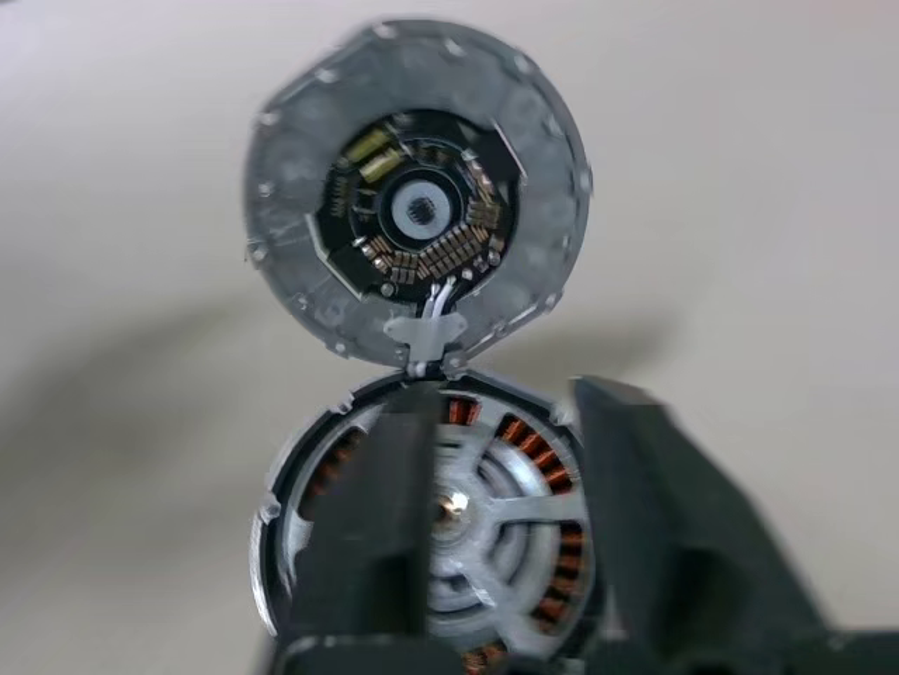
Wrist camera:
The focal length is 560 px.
(1) Tell me how wide the lid is. Use m. Tell me briefly.
Solution: 0.075 m wide.
(2) Give the depth of the lid relative to the camera. Use m. Tell me briefly.
Solution: Its depth is about 0.124 m.
